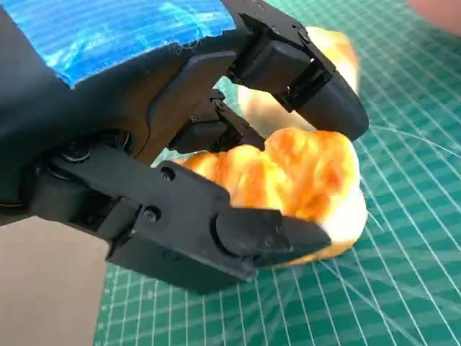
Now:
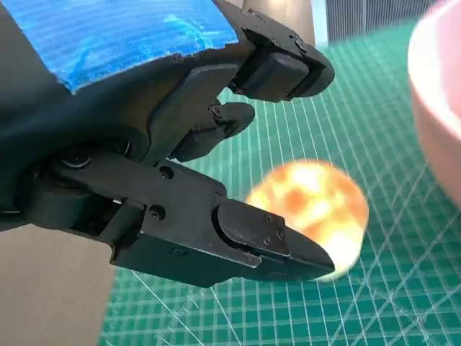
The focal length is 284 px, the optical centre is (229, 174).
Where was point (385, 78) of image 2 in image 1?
out of view
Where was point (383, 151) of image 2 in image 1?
out of view
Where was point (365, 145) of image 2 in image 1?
out of view
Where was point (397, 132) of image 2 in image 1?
out of view
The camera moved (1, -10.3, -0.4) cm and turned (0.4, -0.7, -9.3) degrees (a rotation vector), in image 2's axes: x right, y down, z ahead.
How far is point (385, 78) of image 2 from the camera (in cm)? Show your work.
In image 1: out of view, so can't triangulate
Estimated depth ≈ 26.9 cm
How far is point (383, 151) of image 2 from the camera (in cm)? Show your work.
In image 1: out of view, so can't triangulate
Estimated depth ≈ 21.9 cm
